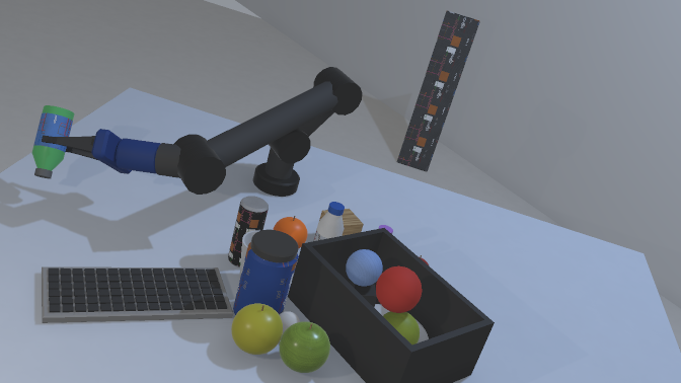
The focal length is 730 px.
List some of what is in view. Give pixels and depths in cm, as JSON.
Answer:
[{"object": "ball", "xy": [364, 267], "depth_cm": 130.2}, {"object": "keyboard", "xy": [132, 294], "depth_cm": 123.1}, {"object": "can", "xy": [246, 224], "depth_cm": 135.5}, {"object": "jar", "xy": [268, 271], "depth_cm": 120.2}]

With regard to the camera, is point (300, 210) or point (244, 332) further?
point (300, 210)

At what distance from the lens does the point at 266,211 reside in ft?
4.449

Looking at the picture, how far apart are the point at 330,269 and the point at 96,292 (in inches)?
15.24

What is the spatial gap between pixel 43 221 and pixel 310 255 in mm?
508

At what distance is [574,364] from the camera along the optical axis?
1407mm

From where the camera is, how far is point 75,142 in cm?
135.9

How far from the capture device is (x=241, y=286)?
1.243m

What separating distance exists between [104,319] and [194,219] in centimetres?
36.9

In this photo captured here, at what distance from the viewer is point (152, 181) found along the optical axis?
1.596 meters

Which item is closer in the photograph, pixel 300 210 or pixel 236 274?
pixel 236 274

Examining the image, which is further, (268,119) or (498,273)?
(498,273)

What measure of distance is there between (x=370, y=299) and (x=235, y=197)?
45.5cm

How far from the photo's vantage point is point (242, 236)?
53.85 inches

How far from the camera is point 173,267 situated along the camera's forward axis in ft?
4.355

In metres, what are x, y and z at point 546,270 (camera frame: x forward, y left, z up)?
(1.705, -0.482, -0.184)

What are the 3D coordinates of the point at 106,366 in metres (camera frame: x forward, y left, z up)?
(1.102, 0.347, -0.260)

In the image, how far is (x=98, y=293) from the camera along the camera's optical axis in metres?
1.216
